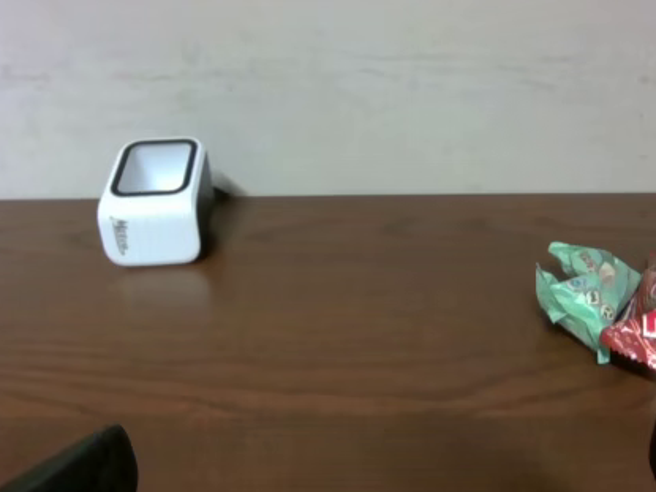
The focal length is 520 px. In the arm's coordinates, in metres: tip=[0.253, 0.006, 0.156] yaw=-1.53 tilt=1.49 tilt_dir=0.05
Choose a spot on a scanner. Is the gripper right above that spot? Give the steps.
Scanner: pixel (158, 200)
Spot straight below the gripper: below the image
Offset right in the image ≈ -0.199 m
Offset up in the image ≈ 0.355 m
Image right, in the arm's axes = (cos(yaw), sin(yaw)) = (cos(-1.53), sin(-1.53)) = (0.041, -0.999)
Image up, in the arm's axes = (-sin(yaw), cos(yaw)) = (0.999, 0.041)
Move = offset right * image right + offset up * image up = -0.199 * (0.041, -0.999) + 0.355 * (0.999, 0.041) = (0.346, 0.213) m
Target = tip + move = (0.253, 0.006) + (0.346, 0.213) = (0.599, 0.219) m
Distance to move = sqrt(0.346^2 + 0.213^2) = 0.406 m
Lined up (within 0.02 m)? 0.406 >= 0.02, so no
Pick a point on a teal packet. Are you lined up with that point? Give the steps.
Teal packet: pixel (585, 291)
Spot straight below the gripper: below the image
Offset right in the image ≈ 0.142 m
Offset up in the image ≈ 0.244 m
Image right, in the arm's axes = (cos(yaw), sin(yaw)) = (cos(-1.53), sin(-1.53)) = (0.041, -0.999)
Image up, in the arm's axes = (-sin(yaw), cos(yaw)) = (0.999, 0.041)
Move = offset right * image right + offset up * image up = 0.142 * (0.041, -0.999) + 0.244 * (0.999, 0.041) = (0.250, -0.132) m
Target = tip + move = (0.253, 0.006) + (0.250, -0.132) = (0.503, -0.126) m
Distance to move = sqrt(0.250^2 + (-0.132)^2) = 0.283 m
Lined up (within 0.02 m)? 0.283 >= 0.02, so no
